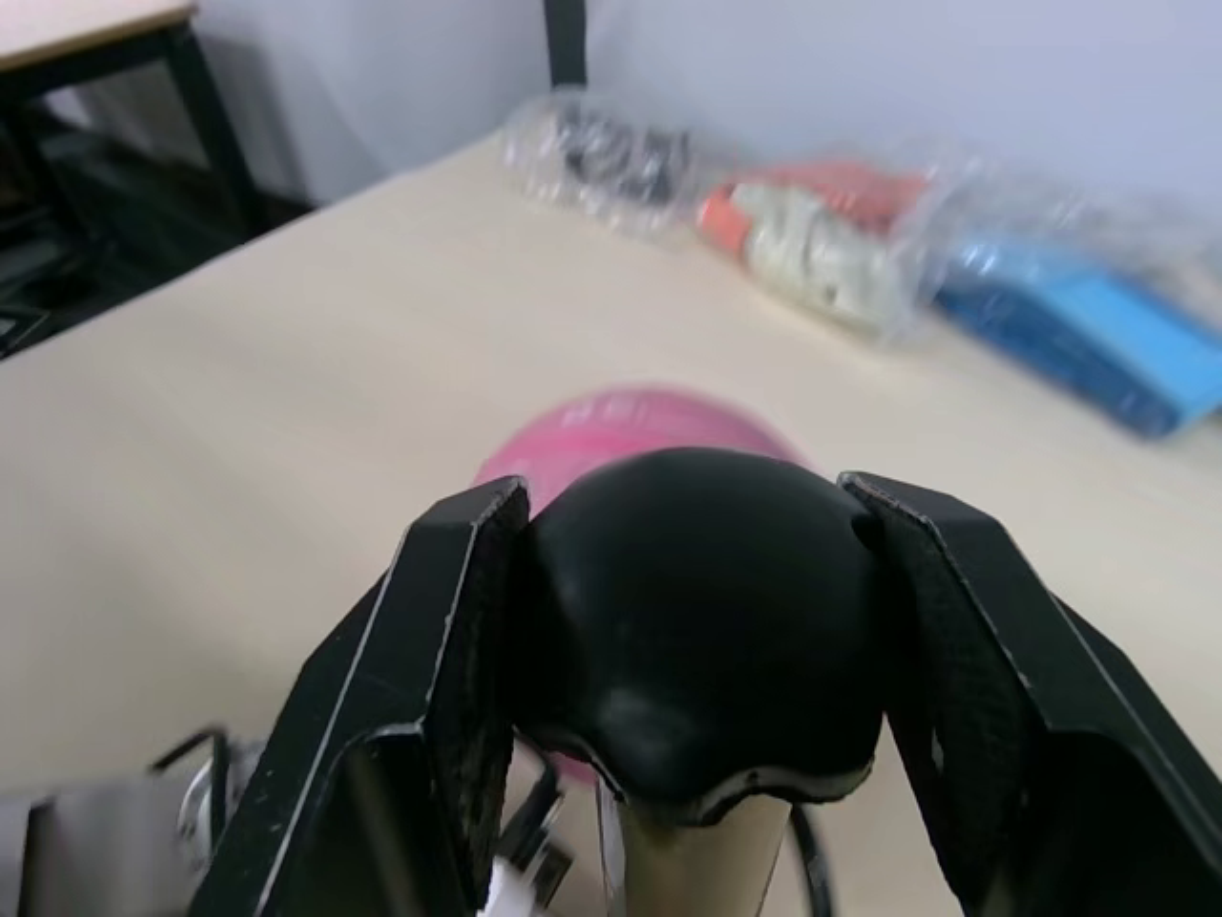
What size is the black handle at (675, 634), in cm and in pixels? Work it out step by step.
Physical span ~ 3.7 cm
Edge pixels: (524, 622), (891, 652)
Apparent span = sqrt((891 - 524)**2 + (652 - 622)**2) = 368 px
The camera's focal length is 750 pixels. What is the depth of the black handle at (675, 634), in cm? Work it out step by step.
Distance = focal length * physical span / apparent span = 750 * 3.7 / 368 = 7.5 cm
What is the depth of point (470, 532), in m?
0.076
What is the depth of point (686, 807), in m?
0.064
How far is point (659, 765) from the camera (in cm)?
6.6
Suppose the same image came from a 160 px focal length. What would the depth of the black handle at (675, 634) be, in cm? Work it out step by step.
Distance = focal length * physical span / apparent span = 160 * 3.7 / 368 = 1.6 cm
